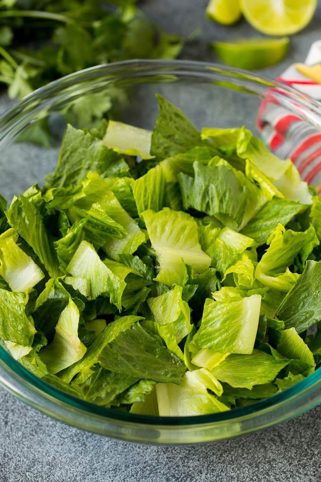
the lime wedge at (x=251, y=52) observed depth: 653mm
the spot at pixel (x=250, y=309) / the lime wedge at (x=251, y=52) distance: 301mm
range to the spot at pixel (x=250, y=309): 423mm
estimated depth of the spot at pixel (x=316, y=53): 599mm
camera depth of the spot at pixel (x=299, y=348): 430mm
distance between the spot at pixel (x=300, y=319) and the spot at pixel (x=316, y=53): 247mm
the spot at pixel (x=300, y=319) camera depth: 441mm
